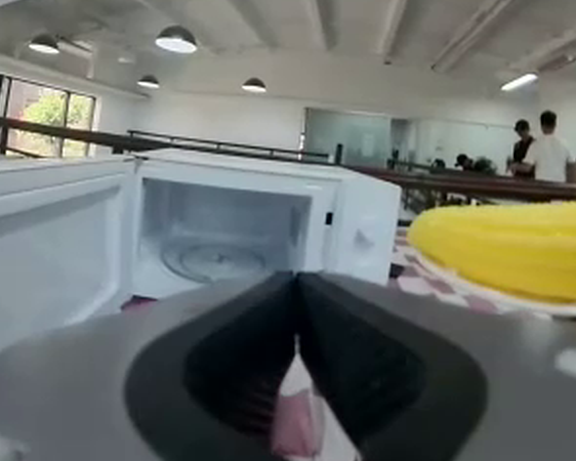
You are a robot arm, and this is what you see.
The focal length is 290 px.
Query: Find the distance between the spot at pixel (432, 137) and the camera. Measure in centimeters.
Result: Approx. 406.6 centimeters.
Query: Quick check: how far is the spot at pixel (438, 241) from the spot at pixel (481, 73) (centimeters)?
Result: Approx. 510.0 centimeters.
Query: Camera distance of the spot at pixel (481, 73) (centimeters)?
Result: Approx. 364.3 centimeters.
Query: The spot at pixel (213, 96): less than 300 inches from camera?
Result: Yep.
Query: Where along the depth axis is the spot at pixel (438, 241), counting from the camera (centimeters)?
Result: Approx. 17.3 centimeters.
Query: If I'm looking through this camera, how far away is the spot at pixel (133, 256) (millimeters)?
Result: Approx. 469 millimeters.
